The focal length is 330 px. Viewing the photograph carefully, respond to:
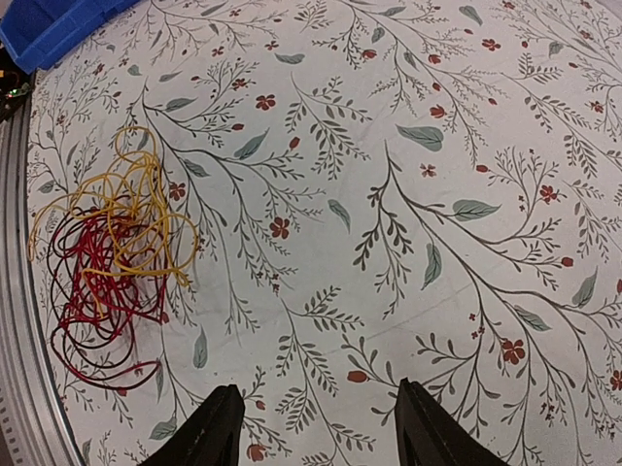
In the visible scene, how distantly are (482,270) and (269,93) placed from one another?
0.199m

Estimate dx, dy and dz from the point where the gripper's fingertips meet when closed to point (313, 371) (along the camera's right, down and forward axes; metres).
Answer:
(-0.001, 0.029, 0.086)

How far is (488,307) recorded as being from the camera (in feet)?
0.564

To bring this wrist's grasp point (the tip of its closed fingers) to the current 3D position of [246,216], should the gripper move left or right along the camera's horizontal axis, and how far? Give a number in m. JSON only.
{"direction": "left", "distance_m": 0.045}

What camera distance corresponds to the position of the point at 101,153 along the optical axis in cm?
26.4

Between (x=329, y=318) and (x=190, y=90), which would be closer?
(x=329, y=318)

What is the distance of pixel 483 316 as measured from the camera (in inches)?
6.73

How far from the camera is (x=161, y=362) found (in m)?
0.196

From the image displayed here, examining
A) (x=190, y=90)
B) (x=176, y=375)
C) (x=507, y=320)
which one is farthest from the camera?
(x=190, y=90)

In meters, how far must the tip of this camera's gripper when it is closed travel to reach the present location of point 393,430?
0.101

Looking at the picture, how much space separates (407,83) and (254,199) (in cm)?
14.3

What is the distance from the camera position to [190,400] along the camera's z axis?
0.607 feet

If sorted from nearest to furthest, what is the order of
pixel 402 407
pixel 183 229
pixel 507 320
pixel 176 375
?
pixel 402 407 → pixel 507 320 → pixel 176 375 → pixel 183 229

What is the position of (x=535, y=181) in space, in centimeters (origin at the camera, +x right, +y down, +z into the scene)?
(15.1, -3.4, 18.7)

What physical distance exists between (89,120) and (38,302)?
192 mm

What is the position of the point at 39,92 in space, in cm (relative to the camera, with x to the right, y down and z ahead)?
(-40.0, -20.2, 34.1)

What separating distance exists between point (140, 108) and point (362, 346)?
0.279 meters

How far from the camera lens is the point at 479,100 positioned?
21.2cm

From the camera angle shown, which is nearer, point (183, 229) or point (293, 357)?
point (293, 357)

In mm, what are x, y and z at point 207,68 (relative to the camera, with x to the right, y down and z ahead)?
(-96, -149, 269)

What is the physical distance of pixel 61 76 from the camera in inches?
13.26

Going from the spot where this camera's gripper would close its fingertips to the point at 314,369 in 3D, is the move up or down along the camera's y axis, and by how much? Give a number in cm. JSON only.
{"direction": "down", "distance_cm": 2.7}

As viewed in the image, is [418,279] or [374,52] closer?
[418,279]

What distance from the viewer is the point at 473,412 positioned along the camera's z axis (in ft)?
0.509

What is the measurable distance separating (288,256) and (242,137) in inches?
3.89

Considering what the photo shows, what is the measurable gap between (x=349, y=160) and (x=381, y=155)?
22mm

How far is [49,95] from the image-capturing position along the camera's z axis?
328 mm
